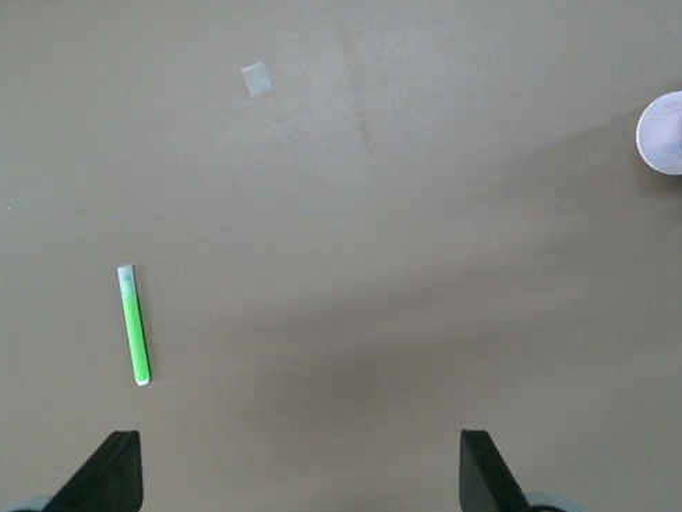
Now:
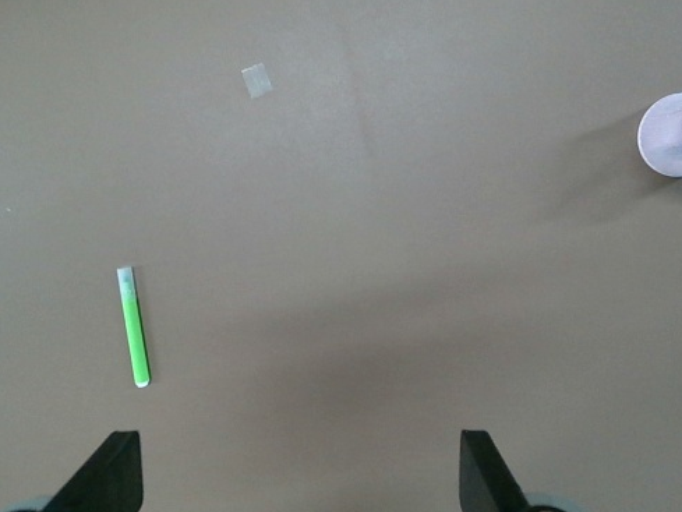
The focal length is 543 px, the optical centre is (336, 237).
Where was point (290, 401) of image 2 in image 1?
[290, 398]
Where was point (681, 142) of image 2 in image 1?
[679, 141]
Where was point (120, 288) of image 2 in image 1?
[120, 286]
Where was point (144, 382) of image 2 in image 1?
[144, 381]
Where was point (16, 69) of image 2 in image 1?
[16, 68]
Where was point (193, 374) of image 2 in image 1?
[193, 372]
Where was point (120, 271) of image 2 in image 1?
[121, 269]
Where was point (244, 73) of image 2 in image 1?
[244, 72]
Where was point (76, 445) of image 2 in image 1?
[76, 443]
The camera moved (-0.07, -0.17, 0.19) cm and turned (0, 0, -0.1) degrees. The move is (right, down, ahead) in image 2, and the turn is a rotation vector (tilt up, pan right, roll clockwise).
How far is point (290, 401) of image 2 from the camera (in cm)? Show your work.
In image 1: (290, 398)
Lens distortion: small
Without the rotation = (290, 398) rotated by (0, 0, 0.1) degrees = (290, 398)
Disparity in y = 398 − 401 = -3 px, too small to triangulate
Estimated depth ≈ 58.8 cm
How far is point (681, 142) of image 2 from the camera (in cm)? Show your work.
In image 1: (679, 141)
Lens distortion: small
Without the rotation = (679, 141) rotated by (0, 0, 0.1) degrees = (679, 142)
Disparity in x = 679 − 681 = -2 px, too small to triangulate
Estimated depth ≈ 46.4 cm
